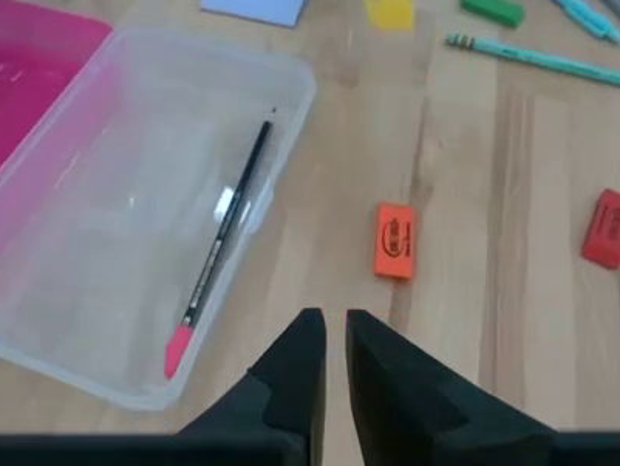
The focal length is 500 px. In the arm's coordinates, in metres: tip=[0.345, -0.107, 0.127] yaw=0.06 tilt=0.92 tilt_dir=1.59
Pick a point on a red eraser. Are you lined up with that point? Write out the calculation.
Red eraser: at (611, 226)
Spot straight below the gripper: (300, 450)
Offset right in the picture ≈ 0.173 m
Offset up in the picture ≈ 0.115 m
Picture right, in the arm's axes = (cos(yaw), sin(yaw)) = (cos(0.06), sin(0.06)) = (0.998, 0.060)
Picture up, in the arm's axes = (-sin(yaw), cos(yaw)) = (-0.060, 0.998)
Move = offset right × picture right + offset up × picture up = 0.173 × (0.998, 0.060) + 0.115 × (-0.060, 0.998) = (0.166, 0.125) m
New position = tip + move = (0.345, -0.107) + (0.166, 0.125) = (0.511, 0.018) m
Distance to move = √(0.166² + 0.125²) = 0.208 m
Lined up (within 0.02 m)? 0.208 ≥ 0.02, so no
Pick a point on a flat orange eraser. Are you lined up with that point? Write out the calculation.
Flat orange eraser: at (395, 239)
Spot straight below the gripper: (300, 450)
Offset right in the picture ≈ 0.051 m
Offset up in the picture ≈ 0.106 m
Picture right, in the arm's axes = (cos(yaw), sin(yaw)) = (cos(0.06), sin(0.06)) = (0.998, 0.060)
Picture up, in the arm's axes = (-sin(yaw), cos(yaw)) = (-0.060, 0.998)
Move = offset right × picture right + offset up × picture up = 0.051 × (0.998, 0.060) + 0.106 × (-0.060, 0.998) = (0.045, 0.109) m
New position = tip + move = (0.345, -0.107) + (0.045, 0.109) = (0.390, 0.002) m
Distance to move = √(0.045² + 0.109²) = 0.118 m
Lined up (within 0.02 m)? 0.118 ≥ 0.02, so no
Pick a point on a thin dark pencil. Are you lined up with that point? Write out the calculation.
Thin dark pencil: at (221, 245)
Spot straight below the gripper: (300, 450)
Offset right in the picture ≈ -0.041 m
Offset up in the picture ≈ 0.101 m
Picture right, in the arm's axes = (cos(yaw), sin(yaw)) = (cos(0.06), sin(0.06)) = (0.998, 0.060)
Picture up, in the arm's axes = (-sin(yaw), cos(yaw)) = (-0.060, 0.998)
Move = offset right × picture right + offset up × picture up = -0.041 × (0.998, 0.060) + 0.101 × (-0.060, 0.998) = (-0.047, 0.098) m
New position = tip + move = (0.345, -0.107) + (-0.047, 0.098) = (0.298, -0.009) m
Distance to move = √((-0.047)² + 0.098²) = 0.109 m
Lined up (within 0.02 m)? 0.109 ≥ 0.02, so no
